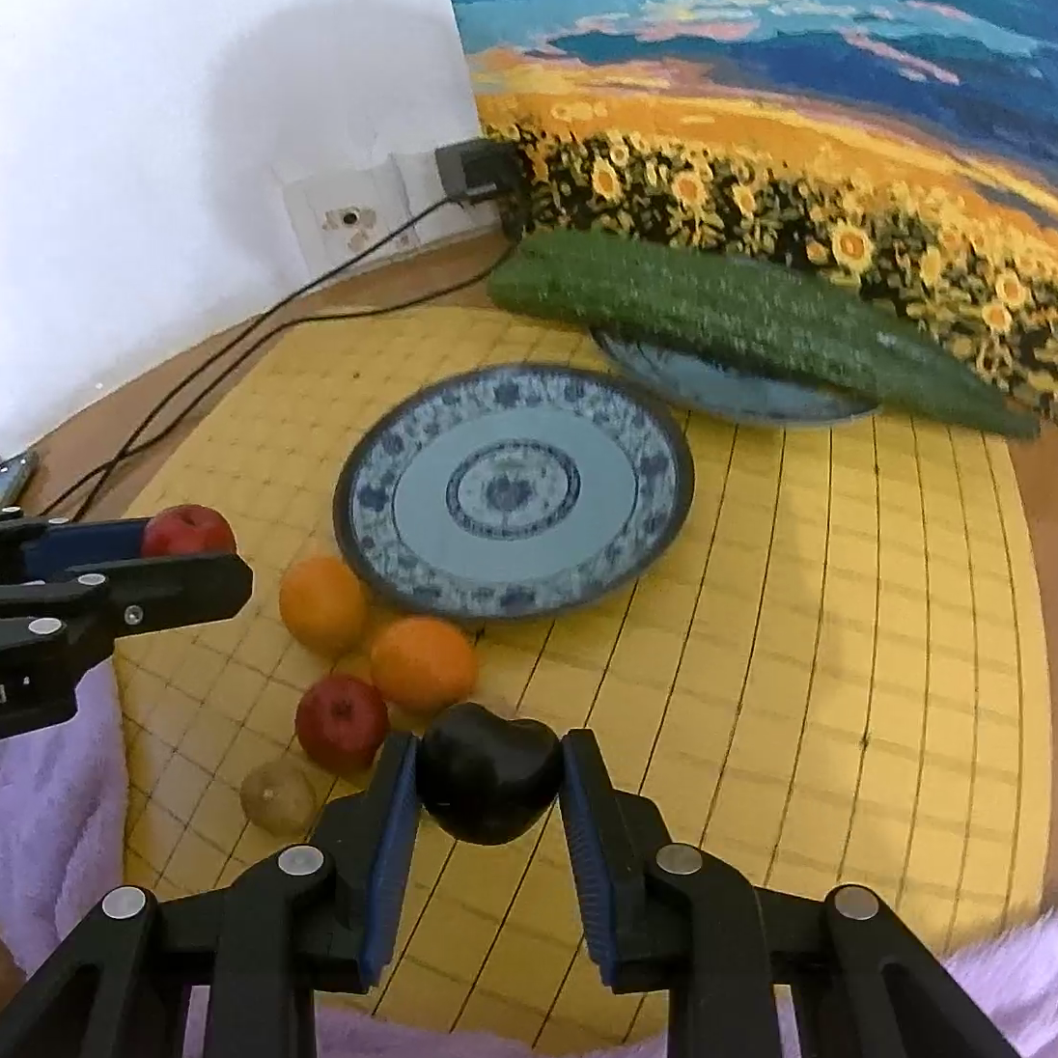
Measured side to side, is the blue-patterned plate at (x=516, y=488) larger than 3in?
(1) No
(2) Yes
2
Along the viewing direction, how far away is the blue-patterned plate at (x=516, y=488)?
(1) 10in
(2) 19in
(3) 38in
1
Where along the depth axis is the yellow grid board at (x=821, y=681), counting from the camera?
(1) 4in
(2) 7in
2
